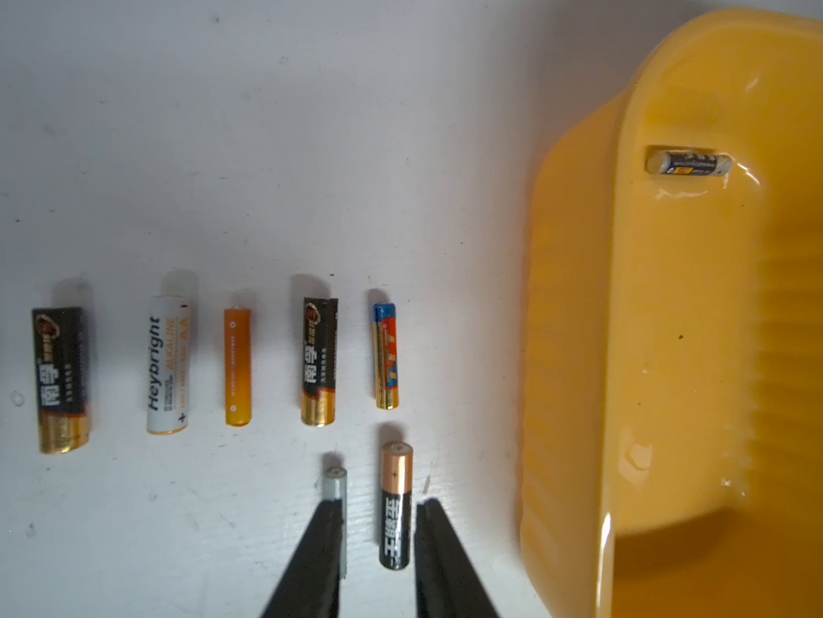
1. Measure the sideways offset of the thin grey battery located at (336, 480) from the jaws. Answer in centimeters. Round it. Write numbers in words.
left by two centimetres
2. I need the approach-axis distance from the fingertips to the thin grey battery located at (336, 480). Answer in centimeters. Round it. Write numbers in words.
four centimetres
3. How much space is there between your fingertips and the black-and-copper battery located at (395, 495) in centimeters? Round it. Write numbers in words.
seven centimetres
